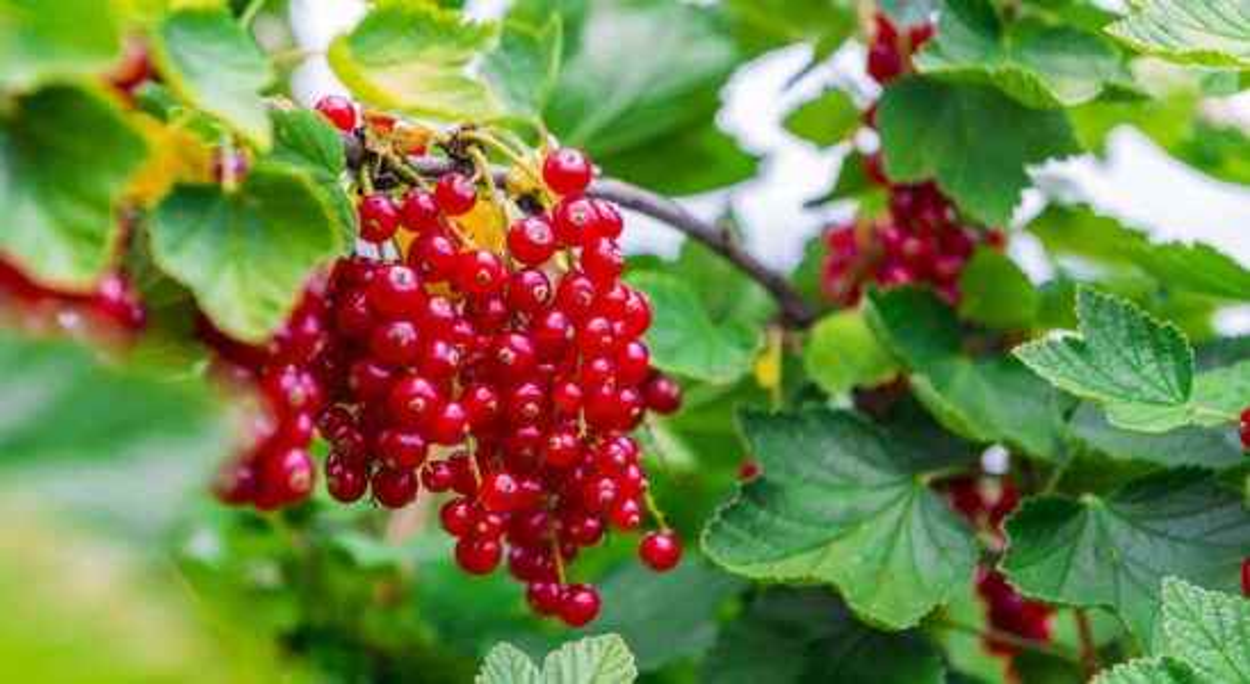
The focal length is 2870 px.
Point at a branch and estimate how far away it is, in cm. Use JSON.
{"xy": [683, 226], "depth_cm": 64.6}
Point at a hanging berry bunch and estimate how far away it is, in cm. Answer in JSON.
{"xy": [471, 359], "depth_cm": 53.6}
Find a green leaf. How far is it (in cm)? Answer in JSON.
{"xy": [842, 516], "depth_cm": 63.1}
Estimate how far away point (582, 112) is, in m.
0.769
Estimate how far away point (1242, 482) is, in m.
0.620
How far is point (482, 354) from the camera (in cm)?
53.6
